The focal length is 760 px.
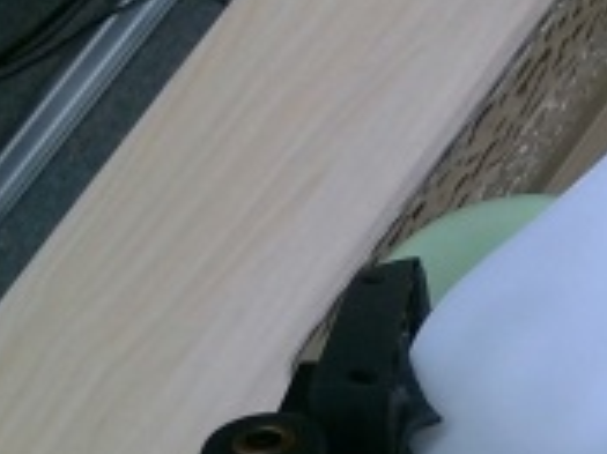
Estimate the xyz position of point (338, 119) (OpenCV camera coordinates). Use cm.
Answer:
(2.1, -6.0, 43.1)

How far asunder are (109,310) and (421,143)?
203 mm

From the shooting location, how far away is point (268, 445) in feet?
0.242

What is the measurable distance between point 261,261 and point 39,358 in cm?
14.6

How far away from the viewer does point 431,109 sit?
0.412 m

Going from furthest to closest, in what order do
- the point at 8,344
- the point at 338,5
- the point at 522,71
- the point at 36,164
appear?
the point at 36,164 → the point at 8,344 → the point at 338,5 → the point at 522,71

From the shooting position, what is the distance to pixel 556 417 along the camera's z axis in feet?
0.257

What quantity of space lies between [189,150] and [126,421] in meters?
0.157

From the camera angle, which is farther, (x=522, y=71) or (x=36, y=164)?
(x=36, y=164)

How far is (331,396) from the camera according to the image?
0.253 ft

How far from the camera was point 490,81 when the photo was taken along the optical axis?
402 mm

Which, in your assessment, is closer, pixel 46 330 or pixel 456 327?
pixel 456 327

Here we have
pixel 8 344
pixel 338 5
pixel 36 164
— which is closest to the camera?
pixel 338 5

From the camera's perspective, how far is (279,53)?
0.455 m

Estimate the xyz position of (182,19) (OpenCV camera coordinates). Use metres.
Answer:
(-0.176, -0.316, 1.243)

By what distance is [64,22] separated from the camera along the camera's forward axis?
1.322 metres

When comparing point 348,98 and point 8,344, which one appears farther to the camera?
point 8,344

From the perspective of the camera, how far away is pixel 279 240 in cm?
42.9

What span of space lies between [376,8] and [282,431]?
0.394 m

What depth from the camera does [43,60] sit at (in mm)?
1322

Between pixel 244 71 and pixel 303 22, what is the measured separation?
4.4 centimetres

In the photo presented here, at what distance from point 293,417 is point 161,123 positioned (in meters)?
0.414

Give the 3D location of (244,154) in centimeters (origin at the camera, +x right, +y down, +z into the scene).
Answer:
(-3.1, -4.1, 44.9)
